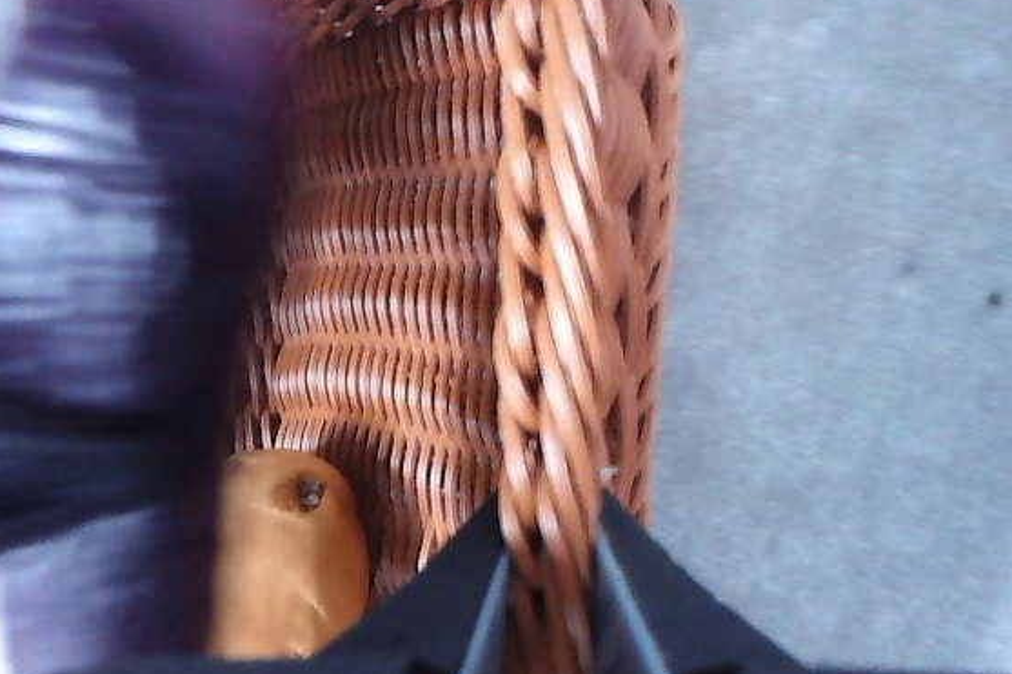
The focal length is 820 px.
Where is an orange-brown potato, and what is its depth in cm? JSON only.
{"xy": [291, 549], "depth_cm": 19.5}
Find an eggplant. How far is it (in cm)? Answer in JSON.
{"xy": [131, 188], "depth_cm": 19.6}
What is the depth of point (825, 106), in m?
0.260
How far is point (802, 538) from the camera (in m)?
0.245
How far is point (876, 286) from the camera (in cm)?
24.6
